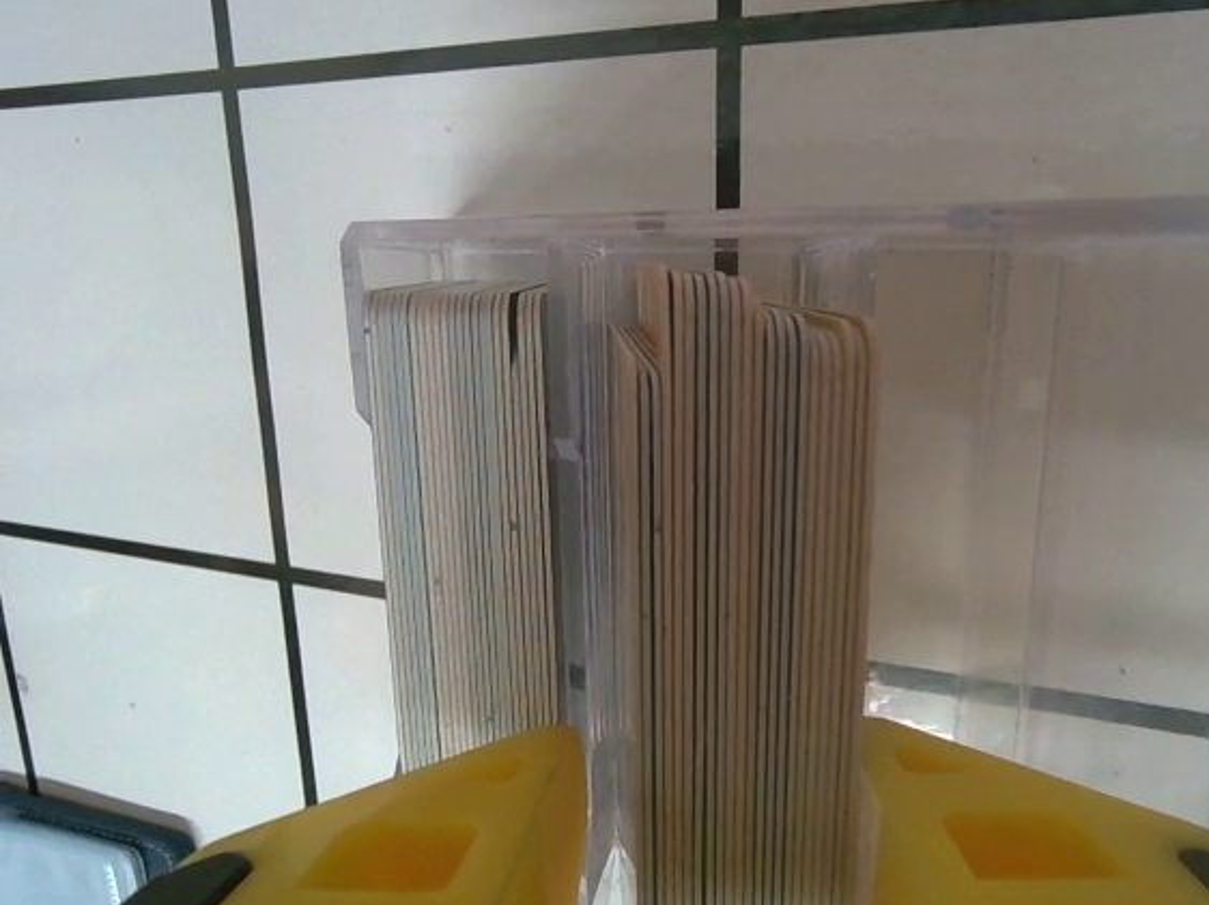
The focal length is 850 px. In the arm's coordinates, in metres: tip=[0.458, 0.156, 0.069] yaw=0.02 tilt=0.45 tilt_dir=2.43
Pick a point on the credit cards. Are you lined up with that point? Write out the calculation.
Credit cards: at (743, 575)
Going straight down, the gripper lands at: (706, 767)
Error right in the picture ≈ 0.006 m
Error up in the picture ≈ 0.024 m
Picture right, in the arm's axes = (cos(yaw), sin(yaw)) = (cos(0.02), sin(0.02)) = (1.000, 0.020)
Picture up, in the arm's axes = (-sin(yaw), cos(yaw)) = (-0.020, 1.000)
Move = error right × picture right + error up × picture up = 0.006 × (1.000, 0.020) + 0.024 × (-0.020, 1.000) = (0.006, 0.024) m
Goal = tip + move = (0.458, 0.156) + (0.006, 0.024) = (0.464, 0.180) m
Length of the move = √(0.006² + 0.024²) = 0.025 m
Lined up (within 0.02 m)? 0.025 ≥ 0.02, so no
